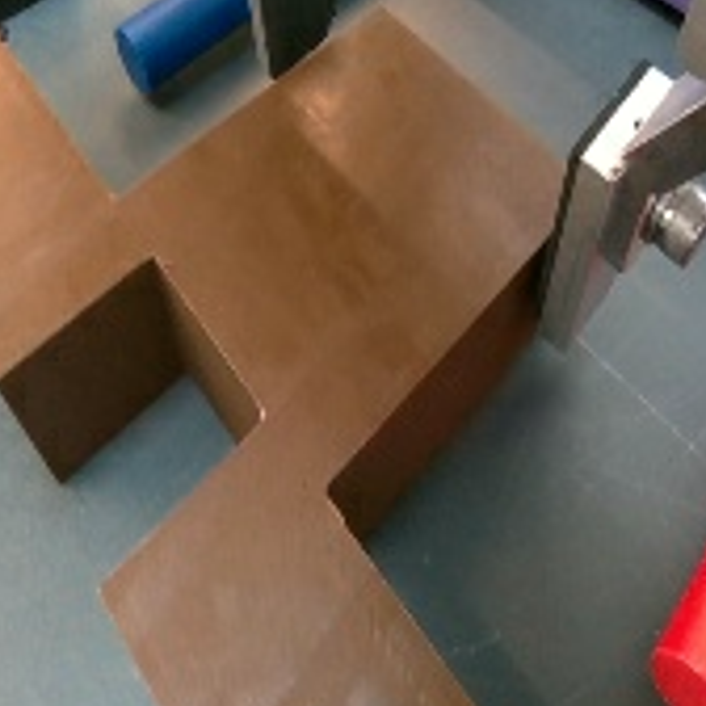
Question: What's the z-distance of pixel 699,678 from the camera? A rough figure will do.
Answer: About 101mm

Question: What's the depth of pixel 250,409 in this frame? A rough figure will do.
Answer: About 113mm

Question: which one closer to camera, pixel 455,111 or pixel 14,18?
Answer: Pixel 455,111

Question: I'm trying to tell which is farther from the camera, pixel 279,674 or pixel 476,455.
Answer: Pixel 476,455

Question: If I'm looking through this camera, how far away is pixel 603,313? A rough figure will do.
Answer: About 149mm

